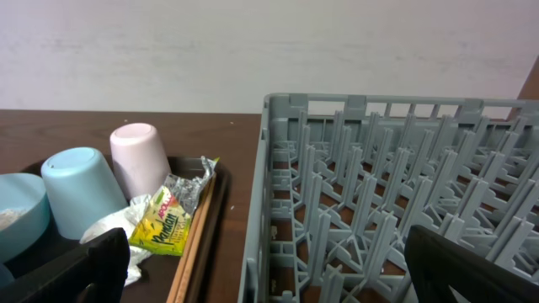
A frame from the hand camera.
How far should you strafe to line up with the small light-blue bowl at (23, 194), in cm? left: 30.4 centimetres
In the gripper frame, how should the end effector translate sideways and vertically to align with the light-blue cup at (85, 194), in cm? left: 19.1 centimetres, then down: 8.9 centimetres
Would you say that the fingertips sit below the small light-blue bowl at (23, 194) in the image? yes
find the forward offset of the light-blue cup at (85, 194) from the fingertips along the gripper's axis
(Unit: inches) 6.5 inches
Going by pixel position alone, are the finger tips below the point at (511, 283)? no
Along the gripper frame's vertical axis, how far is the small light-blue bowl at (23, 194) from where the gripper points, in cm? down: 11.8 centimetres
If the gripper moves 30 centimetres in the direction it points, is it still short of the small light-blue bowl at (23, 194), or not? no
